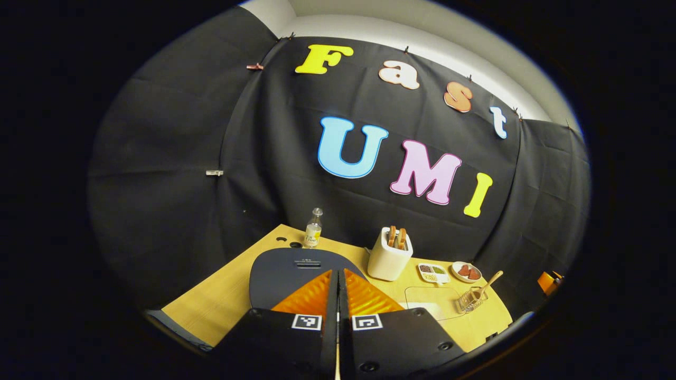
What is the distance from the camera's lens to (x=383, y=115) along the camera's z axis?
74.2cm

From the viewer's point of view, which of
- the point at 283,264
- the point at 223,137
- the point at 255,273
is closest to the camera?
the point at 255,273

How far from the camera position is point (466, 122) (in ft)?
2.230

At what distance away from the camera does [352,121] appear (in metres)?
0.762

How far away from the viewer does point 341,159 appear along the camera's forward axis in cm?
80.1

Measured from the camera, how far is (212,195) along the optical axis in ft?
2.427

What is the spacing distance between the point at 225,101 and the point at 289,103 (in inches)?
14.42

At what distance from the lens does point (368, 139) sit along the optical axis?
771 mm

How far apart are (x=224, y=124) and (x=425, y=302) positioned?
1283mm

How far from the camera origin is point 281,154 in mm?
795

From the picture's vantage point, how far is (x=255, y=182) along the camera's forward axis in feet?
2.727

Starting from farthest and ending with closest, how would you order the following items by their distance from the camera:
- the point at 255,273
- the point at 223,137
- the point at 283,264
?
the point at 223,137 > the point at 283,264 > the point at 255,273

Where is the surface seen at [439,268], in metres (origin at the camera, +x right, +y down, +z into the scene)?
(0.503, 0.429, 0.646)

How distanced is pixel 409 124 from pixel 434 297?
0.895m

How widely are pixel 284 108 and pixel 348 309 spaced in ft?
3.103

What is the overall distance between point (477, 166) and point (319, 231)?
0.951 m

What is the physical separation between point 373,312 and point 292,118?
916 mm

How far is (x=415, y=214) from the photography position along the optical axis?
814 millimetres

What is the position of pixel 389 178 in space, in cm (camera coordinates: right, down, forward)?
(25.2, -7.8, 79.5)

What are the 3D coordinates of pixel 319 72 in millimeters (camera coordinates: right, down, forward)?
(-101, -760, 707)

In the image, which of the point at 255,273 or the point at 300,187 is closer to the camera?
the point at 255,273

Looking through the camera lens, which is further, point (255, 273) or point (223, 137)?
point (223, 137)

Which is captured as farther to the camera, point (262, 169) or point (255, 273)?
point (262, 169)
